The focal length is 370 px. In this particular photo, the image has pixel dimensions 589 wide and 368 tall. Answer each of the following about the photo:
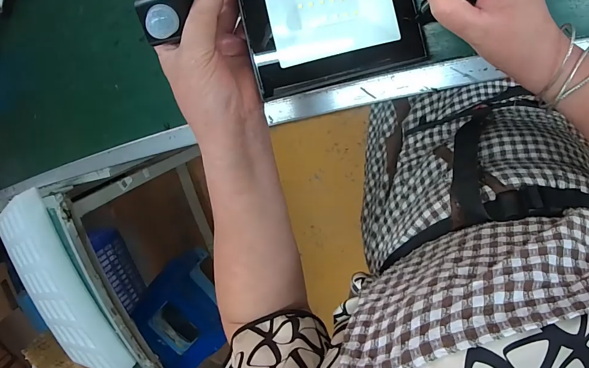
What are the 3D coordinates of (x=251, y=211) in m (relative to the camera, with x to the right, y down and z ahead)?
(-0.033, 0.021, 0.277)

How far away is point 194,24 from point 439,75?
190 mm

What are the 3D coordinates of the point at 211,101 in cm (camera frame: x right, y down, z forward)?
(-5.5, -5.1, 23.0)

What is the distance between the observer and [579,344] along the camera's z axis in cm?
12.5

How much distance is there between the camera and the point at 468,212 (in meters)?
0.259

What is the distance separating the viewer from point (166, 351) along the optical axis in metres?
1.271

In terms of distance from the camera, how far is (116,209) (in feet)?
6.451

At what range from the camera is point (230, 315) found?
1.057 feet

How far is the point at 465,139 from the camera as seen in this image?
1.016ft

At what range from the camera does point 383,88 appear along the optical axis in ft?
0.951

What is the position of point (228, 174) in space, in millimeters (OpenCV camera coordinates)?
(-47, -6, 258)

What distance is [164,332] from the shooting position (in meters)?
1.282

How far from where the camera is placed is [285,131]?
122.5 centimetres
